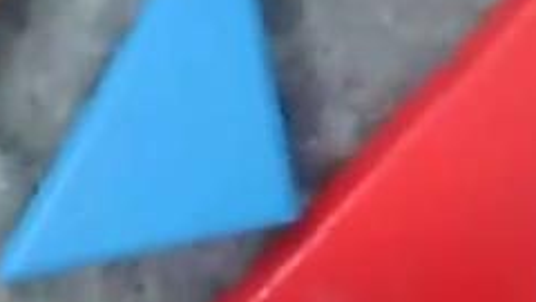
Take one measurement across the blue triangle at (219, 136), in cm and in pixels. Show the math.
Physical span ≈ 2.2 cm
Opposite edges: (106, 72), (294, 179)
Span in the image = √((294 − 106)² + (179 − 72)²) = 216 px
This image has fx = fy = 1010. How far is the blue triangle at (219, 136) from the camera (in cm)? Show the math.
Distance from the camera = focal length × physical span / span in the image = 1010 × 2.2 / 216 = 10.3 cm
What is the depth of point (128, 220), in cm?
10.5
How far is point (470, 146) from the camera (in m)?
0.102
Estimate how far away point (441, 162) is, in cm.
10.3
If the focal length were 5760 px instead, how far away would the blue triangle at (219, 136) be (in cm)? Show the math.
Distance from the camera = focal length × physical span / span in the image = 5760 × 2.2 / 216 = 58.7 cm
